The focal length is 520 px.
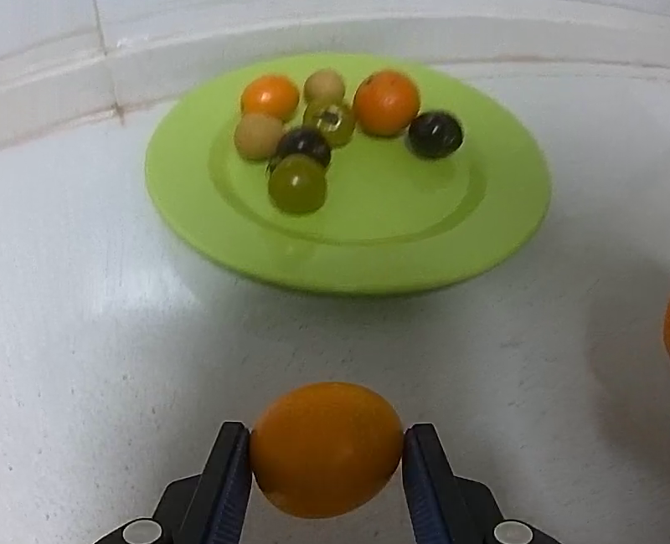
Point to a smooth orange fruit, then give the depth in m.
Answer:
(326, 447), 0.102 m

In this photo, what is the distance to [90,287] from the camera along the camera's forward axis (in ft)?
0.73

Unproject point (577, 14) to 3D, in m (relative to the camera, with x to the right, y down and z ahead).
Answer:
(0.229, -0.247, 0.406)

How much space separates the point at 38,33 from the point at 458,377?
1.083 feet

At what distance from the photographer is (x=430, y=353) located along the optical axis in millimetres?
206

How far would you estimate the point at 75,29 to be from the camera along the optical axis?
288 mm

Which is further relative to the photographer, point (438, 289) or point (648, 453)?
point (438, 289)

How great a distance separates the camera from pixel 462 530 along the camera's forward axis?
0.07 m

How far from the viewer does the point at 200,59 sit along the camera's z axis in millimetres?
329

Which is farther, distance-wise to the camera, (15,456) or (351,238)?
(351,238)

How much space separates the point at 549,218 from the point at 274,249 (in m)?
0.15

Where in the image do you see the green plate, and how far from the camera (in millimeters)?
(414, 248), 231 millimeters

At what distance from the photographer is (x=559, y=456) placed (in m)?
0.17

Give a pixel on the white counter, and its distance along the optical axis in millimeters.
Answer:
(16,341), 199 millimeters

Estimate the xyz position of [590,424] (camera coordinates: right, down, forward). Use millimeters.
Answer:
(104, 61, 184)

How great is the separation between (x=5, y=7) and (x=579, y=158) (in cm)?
39.4

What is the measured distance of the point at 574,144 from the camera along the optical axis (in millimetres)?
328

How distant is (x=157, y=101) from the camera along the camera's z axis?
1.105 ft

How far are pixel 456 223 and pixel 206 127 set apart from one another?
15.2cm

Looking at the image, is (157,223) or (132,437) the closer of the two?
(132,437)
